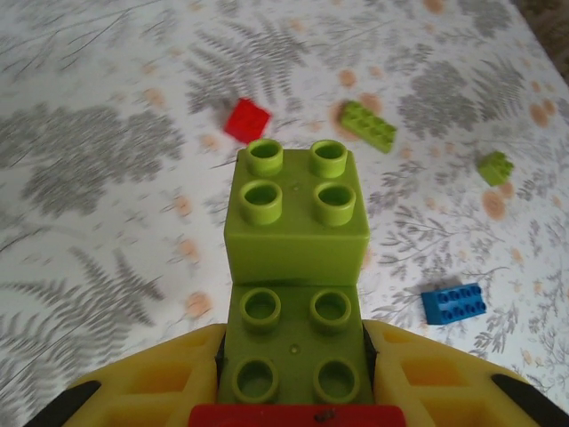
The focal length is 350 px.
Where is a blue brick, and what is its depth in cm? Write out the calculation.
Pixel: (453, 304)
Edge pixels: (451, 288), (457, 320)
Span in the image = √((457 − 451)² + (320 − 288)²) = 33 px
True span ≈ 3.1 cm
Distance from the camera = focal length × true span ÷ span in the image = 350 × 3.1 ÷ 33 = 32.9 cm
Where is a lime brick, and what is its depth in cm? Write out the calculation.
Pixel: (356, 117)
Edge pixels: (342, 109), (392, 142)
Span in the image = √((392 − 342)² + (142 − 109)²) = 60 px
True span ≈ 6.5 cm
Distance from the camera = focal length × true span ÷ span in the image = 350 × 6.5 ÷ 60 = 37.9 cm
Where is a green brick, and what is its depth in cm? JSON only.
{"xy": [287, 342], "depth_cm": 7.7}
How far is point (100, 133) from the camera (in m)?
0.265
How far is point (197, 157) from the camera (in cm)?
29.2
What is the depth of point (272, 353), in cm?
7.6
